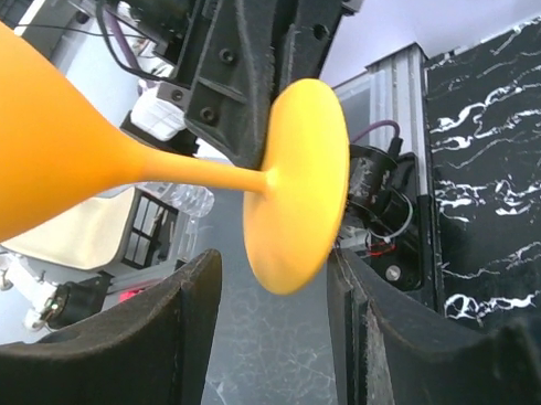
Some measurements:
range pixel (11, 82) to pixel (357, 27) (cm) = 65.9
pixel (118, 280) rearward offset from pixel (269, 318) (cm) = 35.8
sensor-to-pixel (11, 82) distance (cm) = 10.2
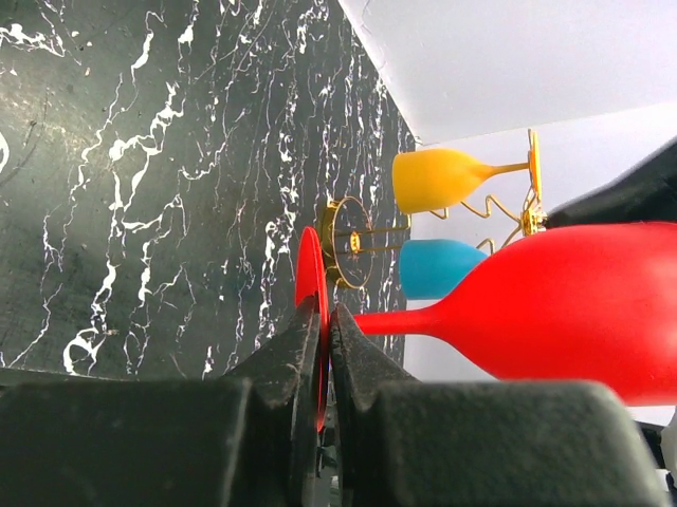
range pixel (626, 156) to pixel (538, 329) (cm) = 99.5
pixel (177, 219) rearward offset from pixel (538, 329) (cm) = 25.0
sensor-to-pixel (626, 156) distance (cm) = 91.5
